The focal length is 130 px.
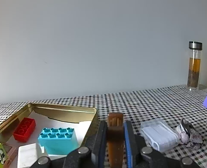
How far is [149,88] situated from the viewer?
0.525 metres

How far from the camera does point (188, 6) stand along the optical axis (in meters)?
0.439

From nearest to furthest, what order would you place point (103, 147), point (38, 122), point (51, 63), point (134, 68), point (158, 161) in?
point (158, 161), point (103, 147), point (38, 122), point (51, 63), point (134, 68)

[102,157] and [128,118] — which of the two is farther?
[128,118]

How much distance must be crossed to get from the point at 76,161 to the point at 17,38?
0.515 metres

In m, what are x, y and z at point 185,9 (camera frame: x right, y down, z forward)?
(0.362, -0.354, 0.441)

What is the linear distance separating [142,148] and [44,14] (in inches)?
19.73

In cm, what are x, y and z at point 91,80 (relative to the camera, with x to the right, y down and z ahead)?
(-4.4, -1.4, 48.6)

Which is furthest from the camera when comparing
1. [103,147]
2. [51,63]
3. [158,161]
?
[51,63]

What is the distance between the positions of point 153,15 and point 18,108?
0.616 m

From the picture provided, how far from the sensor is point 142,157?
0.227 feet

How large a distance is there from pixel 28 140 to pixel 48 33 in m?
0.359

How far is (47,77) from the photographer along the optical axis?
1.520 ft

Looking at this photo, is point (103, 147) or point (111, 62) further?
point (111, 62)

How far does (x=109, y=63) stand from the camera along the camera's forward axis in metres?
0.477

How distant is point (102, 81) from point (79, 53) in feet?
0.448

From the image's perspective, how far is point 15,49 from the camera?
0.416 m

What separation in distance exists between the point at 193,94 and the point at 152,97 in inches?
7.51

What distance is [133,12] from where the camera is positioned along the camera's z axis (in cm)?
43.2

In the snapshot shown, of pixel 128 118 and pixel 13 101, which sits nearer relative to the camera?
pixel 128 118

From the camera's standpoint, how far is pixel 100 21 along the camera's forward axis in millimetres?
431

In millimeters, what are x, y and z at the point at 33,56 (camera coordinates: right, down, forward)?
(-262, -105, 435)

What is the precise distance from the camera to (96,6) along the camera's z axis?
1.355 feet
